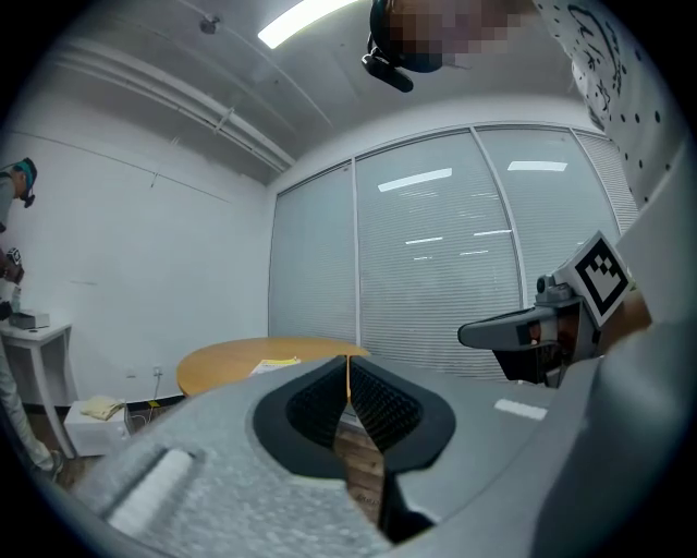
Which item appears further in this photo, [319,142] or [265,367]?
[319,142]

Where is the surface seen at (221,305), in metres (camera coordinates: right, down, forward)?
(-1.336, 0.302, 1.466)

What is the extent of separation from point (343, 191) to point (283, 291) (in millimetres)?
1177

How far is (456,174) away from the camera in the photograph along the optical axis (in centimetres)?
100.2

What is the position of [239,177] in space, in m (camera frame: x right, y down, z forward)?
(-1.463, -1.339, 1.754)

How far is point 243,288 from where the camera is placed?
5.615 ft

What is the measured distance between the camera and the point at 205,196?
1372 mm

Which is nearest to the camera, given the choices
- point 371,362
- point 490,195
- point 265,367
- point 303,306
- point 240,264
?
point 371,362

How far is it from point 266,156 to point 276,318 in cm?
201.5

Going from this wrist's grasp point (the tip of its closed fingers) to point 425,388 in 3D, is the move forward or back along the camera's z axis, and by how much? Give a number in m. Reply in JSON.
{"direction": "back", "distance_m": 0.049}

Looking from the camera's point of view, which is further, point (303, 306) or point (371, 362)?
point (303, 306)

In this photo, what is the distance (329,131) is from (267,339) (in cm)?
251.3

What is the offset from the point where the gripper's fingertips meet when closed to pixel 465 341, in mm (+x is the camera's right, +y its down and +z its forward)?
(128, 22, 50)

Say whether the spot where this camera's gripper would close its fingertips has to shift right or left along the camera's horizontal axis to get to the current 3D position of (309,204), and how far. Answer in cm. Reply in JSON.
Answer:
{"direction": "left", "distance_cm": 42.5}

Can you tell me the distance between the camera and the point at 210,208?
4.702ft

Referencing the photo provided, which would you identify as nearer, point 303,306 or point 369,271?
point 369,271

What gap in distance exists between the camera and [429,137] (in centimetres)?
112.1

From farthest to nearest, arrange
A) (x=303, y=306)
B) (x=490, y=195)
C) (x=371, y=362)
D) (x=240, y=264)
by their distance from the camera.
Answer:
(x=240, y=264)
(x=303, y=306)
(x=490, y=195)
(x=371, y=362)

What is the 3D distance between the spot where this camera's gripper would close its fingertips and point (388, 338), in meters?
1.09

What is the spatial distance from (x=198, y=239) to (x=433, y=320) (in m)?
2.22

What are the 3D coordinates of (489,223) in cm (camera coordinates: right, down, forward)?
(94.9, -35.8, 87.7)

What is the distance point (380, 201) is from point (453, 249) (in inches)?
27.06

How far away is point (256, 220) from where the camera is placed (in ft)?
6.43

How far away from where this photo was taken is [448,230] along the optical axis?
100.7 centimetres

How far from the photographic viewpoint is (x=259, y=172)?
204.8 centimetres

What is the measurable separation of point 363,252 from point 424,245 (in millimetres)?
461

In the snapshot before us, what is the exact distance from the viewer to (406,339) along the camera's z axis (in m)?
1.04
